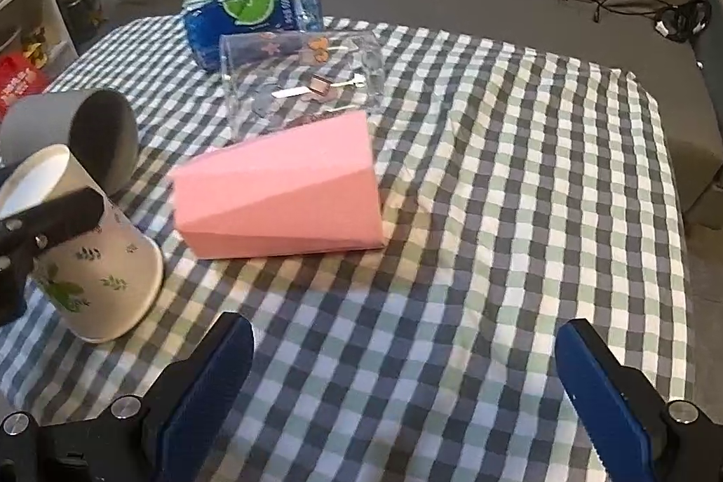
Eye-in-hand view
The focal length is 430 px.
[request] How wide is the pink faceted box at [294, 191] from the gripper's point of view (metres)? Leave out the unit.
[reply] 0.054
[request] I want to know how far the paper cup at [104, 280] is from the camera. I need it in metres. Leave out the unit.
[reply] 0.158
